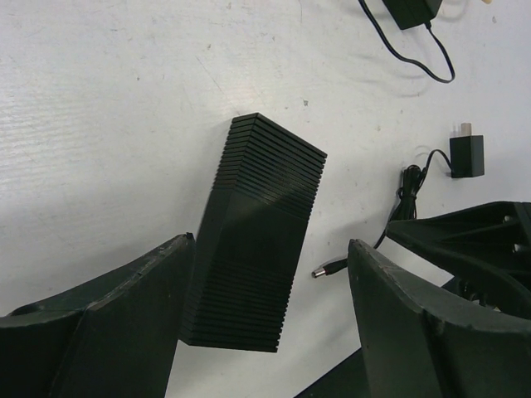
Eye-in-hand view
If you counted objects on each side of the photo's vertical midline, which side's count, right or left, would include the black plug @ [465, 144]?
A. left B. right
B.
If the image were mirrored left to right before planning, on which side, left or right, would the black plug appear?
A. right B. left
B.
